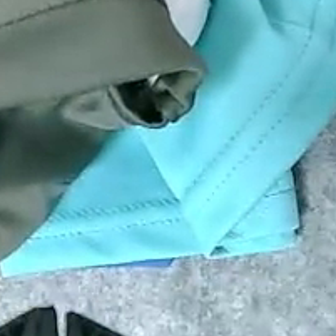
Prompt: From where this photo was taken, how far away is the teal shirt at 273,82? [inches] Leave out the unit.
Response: 7.8

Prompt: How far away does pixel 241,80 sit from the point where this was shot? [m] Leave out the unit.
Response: 0.200

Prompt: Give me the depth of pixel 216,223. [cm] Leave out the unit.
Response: 21.3

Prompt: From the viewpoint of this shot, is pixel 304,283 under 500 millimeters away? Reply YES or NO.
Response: YES

